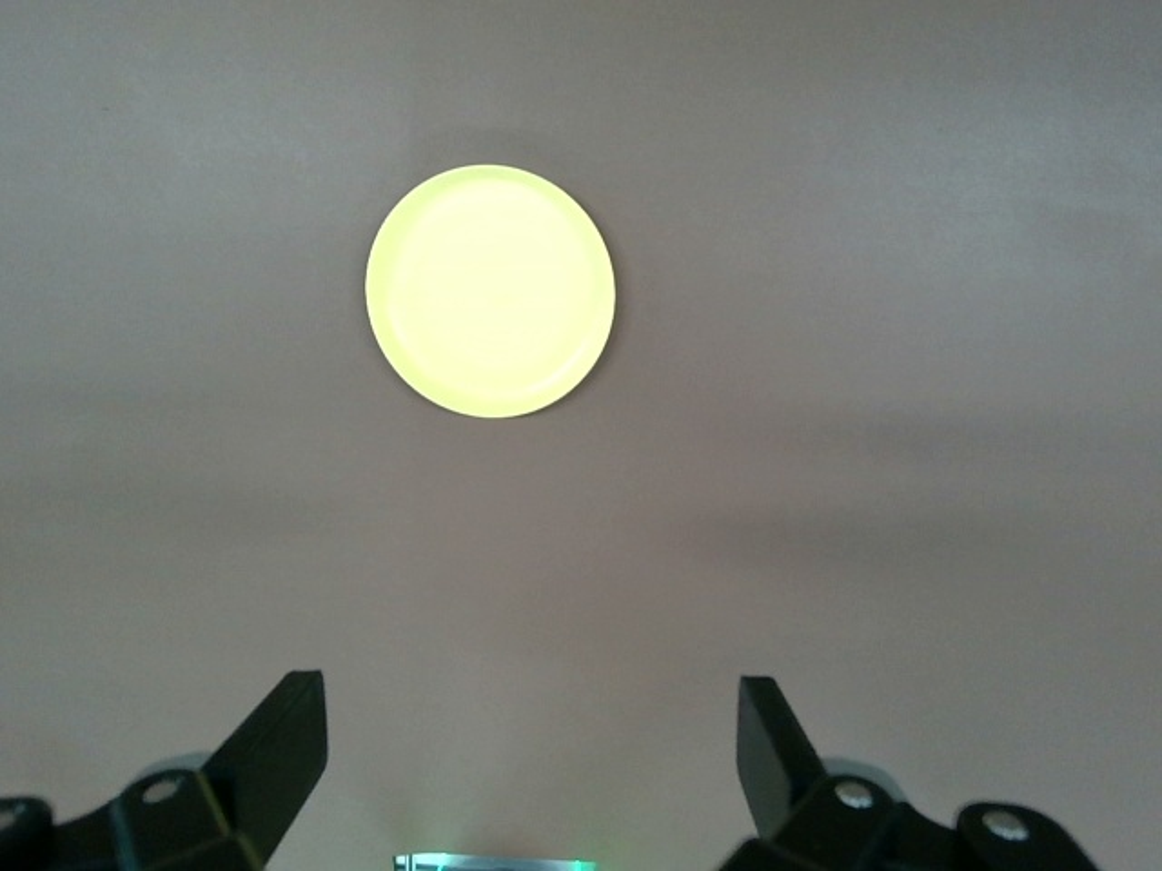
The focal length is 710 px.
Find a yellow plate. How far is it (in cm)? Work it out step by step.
Location: (491, 271)
Edges: (491, 166), (491, 416)
Span in pixels = 416 - 166 = 250 px
True span ≈ 18.6 cm
Depth = focal length × true span / span in pixels = 710 × 18.6 / 250 = 52.8 cm
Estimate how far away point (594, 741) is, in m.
0.642
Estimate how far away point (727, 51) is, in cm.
49.4
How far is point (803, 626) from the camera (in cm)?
61.1
